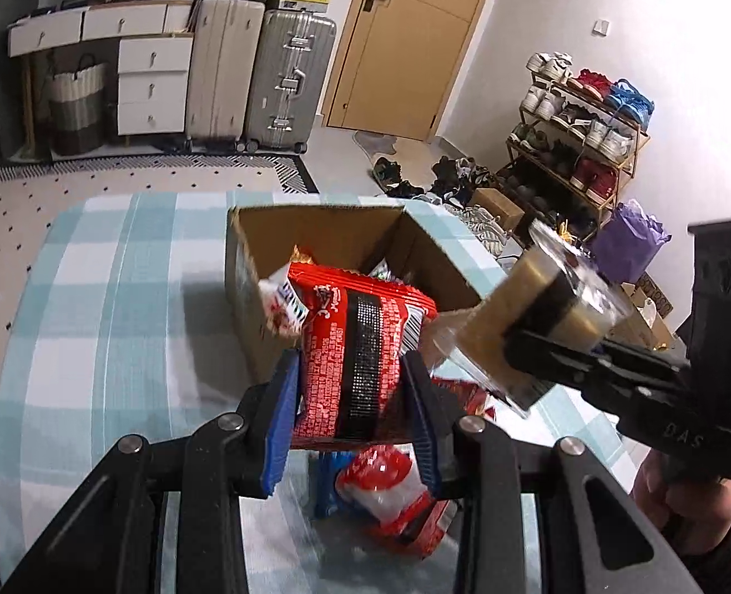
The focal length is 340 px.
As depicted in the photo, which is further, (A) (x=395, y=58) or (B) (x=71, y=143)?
(A) (x=395, y=58)

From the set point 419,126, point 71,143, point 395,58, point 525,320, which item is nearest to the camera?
point 525,320

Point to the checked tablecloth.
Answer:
(100, 355)

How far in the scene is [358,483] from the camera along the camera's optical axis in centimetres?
21.1

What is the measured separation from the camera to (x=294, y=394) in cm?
10.4

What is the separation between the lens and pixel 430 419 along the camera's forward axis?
8.9 centimetres

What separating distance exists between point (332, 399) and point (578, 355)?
120 millimetres

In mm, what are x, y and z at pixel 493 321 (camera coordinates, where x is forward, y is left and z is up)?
(162, -64, -13)

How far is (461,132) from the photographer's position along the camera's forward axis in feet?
7.52

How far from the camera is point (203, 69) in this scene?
112.3 cm

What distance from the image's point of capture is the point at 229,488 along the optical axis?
6.1 centimetres

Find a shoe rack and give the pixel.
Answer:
(576,143)

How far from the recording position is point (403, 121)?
2.27 metres

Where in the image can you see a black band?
(354,360)

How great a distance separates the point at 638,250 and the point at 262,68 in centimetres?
180.8

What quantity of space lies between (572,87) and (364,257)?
155.7cm

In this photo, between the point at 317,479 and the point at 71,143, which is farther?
the point at 71,143

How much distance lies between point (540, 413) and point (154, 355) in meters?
0.42

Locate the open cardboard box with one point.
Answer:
(245, 277)

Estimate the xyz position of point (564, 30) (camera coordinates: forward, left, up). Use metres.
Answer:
(1.312, -1.225, 1.549)

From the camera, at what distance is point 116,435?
209mm

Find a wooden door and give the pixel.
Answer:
(416, 27)
